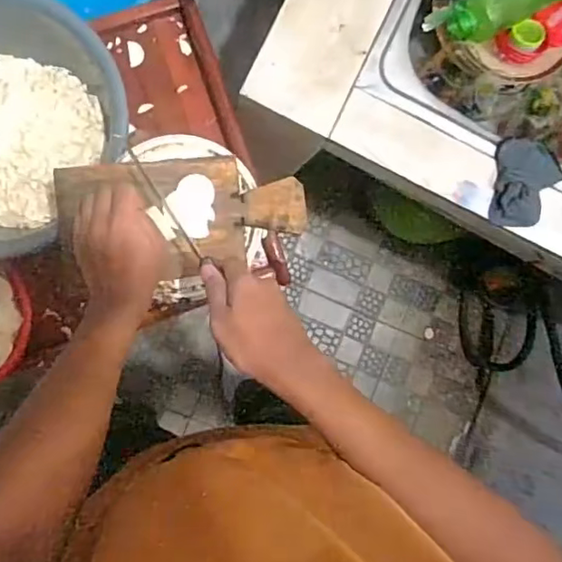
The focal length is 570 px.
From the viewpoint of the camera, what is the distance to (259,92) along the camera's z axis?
0.73 meters

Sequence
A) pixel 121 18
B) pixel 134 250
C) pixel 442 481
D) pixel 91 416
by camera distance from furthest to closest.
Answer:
pixel 121 18, pixel 134 250, pixel 91 416, pixel 442 481

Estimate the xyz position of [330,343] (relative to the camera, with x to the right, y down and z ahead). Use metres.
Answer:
(0.123, 0.154, 1.449)

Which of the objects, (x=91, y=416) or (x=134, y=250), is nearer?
(x=91, y=416)

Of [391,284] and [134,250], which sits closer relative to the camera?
[134,250]

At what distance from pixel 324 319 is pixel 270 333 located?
3.217ft

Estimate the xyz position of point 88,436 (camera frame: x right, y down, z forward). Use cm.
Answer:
(-15.0, 12.0, 44.9)

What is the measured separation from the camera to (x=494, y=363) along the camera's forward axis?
148.1 cm

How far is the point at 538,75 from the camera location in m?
0.83

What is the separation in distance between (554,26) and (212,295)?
2.195 feet

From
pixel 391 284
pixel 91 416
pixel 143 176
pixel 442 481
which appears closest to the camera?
pixel 442 481

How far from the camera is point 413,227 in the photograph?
1.45 meters

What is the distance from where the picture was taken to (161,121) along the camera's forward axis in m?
0.80

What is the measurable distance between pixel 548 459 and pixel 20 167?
3.601 ft

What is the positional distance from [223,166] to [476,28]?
0.43 m

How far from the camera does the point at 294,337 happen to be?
1.551 feet

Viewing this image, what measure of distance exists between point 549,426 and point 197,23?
100.7 centimetres

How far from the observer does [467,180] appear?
2.516ft

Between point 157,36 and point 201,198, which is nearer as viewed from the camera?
point 201,198

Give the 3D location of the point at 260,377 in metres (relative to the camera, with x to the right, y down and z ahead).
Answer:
(-0.017, 0.076, 0.459)

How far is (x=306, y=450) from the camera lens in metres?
0.44

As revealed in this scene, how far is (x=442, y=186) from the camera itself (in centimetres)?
77.3

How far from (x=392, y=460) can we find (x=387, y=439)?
0.02 metres
